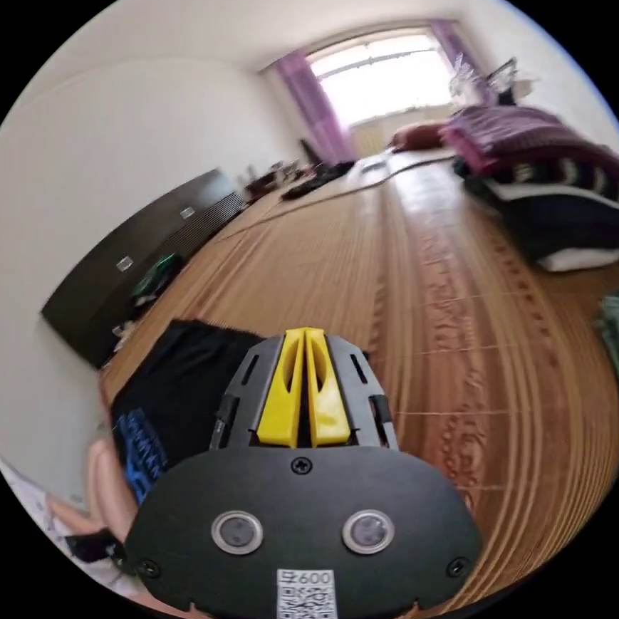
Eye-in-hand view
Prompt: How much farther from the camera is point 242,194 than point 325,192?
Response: 159.4 centimeters

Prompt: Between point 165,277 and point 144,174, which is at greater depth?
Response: Point 144,174

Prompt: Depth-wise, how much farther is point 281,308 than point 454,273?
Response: 19.6 centimeters

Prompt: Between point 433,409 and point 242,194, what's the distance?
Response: 332.4 centimeters

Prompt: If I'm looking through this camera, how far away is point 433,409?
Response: 19.4 centimeters

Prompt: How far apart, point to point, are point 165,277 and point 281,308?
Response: 129.3 centimeters

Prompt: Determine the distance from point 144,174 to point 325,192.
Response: 213.2 centimeters

